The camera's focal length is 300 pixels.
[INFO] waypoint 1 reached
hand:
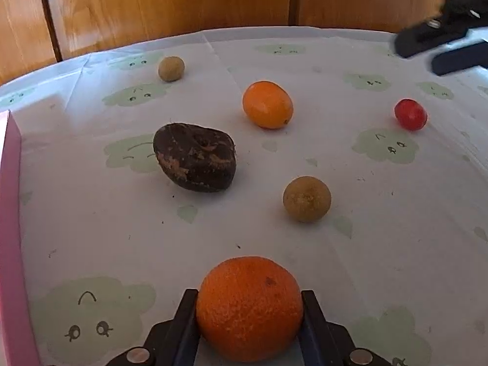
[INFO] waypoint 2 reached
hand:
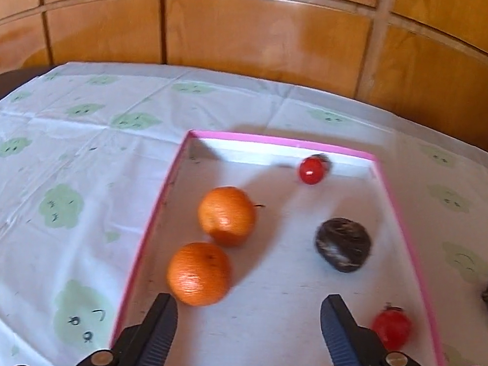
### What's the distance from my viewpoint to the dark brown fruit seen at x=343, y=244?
approximately 7.9 inches

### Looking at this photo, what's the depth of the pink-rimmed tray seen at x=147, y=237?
approximately 7.4 inches

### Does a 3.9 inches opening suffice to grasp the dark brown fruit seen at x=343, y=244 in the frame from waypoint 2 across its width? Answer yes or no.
yes

